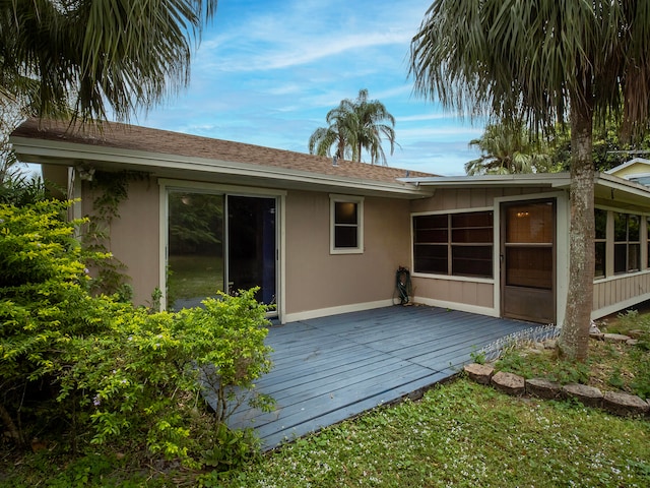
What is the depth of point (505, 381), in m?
3.576
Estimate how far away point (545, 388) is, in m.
3.465
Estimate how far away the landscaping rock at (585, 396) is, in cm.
329.8
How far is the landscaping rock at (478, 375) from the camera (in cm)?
382.8
